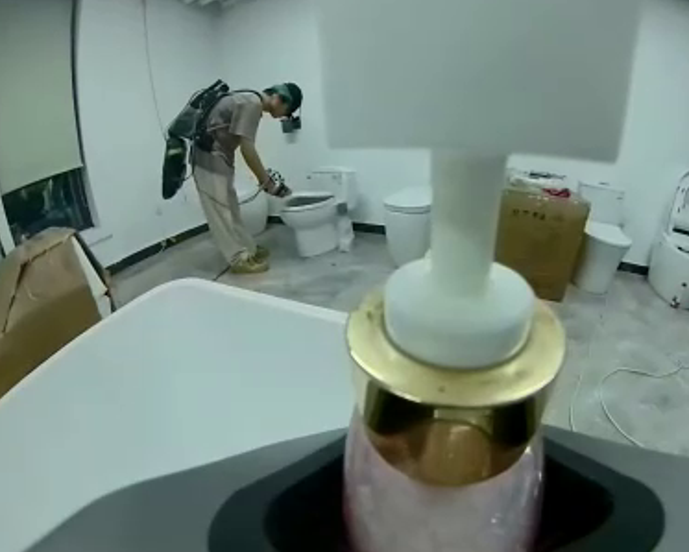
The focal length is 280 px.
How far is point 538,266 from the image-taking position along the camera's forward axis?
1365mm

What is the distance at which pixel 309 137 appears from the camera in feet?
8.697

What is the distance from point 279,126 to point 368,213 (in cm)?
127.8

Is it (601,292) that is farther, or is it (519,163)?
(519,163)

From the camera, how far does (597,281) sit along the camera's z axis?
1350 mm

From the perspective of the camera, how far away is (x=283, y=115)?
72.25 inches

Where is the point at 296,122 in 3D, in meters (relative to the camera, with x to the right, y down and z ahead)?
(-0.519, -1.461, 2.635)

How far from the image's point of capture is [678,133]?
3.267ft

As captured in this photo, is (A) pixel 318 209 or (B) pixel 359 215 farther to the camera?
(B) pixel 359 215

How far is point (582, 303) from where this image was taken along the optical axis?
1307mm

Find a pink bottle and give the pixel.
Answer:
[442, 510]

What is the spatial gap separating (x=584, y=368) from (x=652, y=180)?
1.783m

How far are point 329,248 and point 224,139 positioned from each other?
1.087m

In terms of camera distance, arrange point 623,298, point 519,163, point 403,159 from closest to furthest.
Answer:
1. point 623,298
2. point 519,163
3. point 403,159

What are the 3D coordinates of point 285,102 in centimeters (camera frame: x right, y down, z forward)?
(-43.9, -112.8, 176.7)

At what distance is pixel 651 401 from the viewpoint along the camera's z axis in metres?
0.626

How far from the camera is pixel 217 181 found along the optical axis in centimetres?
178.8

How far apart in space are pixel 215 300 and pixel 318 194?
1.784 meters
